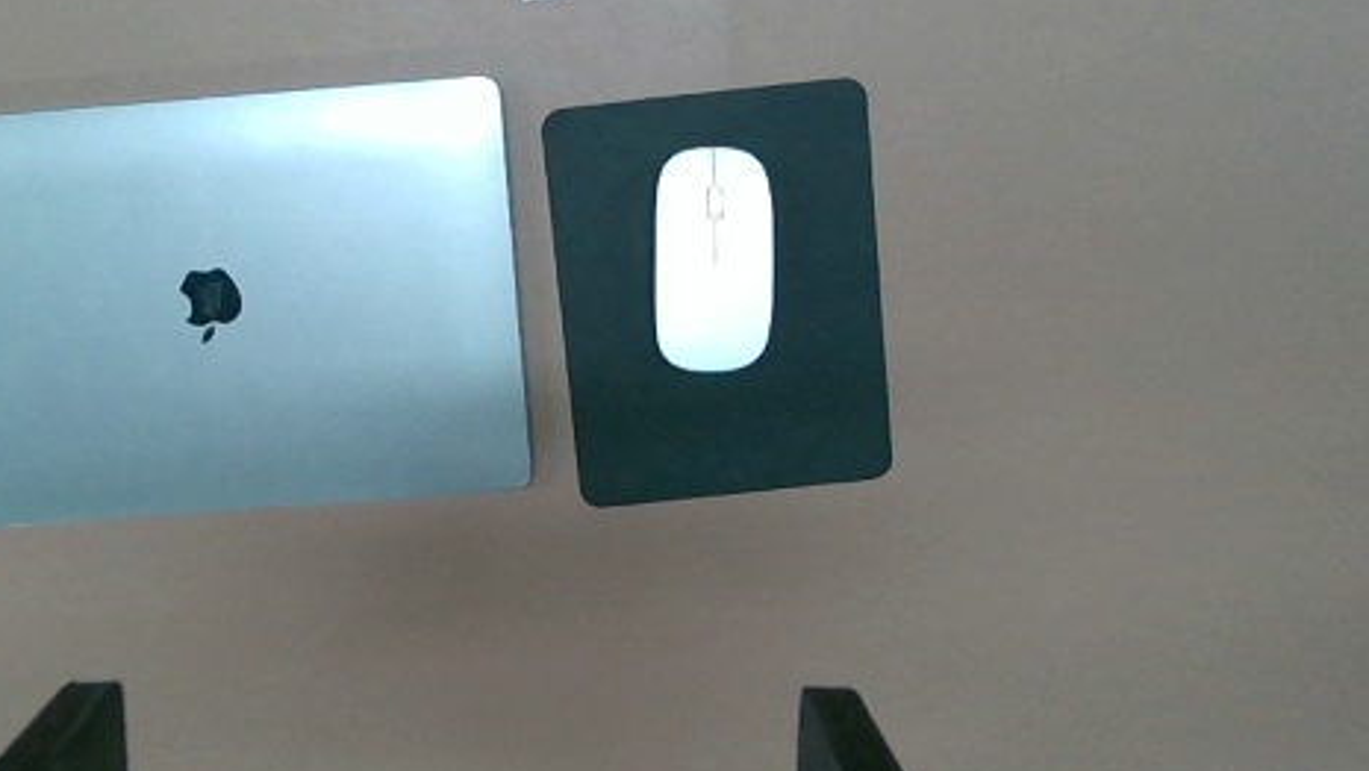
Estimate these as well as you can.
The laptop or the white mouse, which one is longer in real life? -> the laptop
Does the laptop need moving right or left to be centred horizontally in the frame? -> right
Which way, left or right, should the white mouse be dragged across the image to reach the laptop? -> left
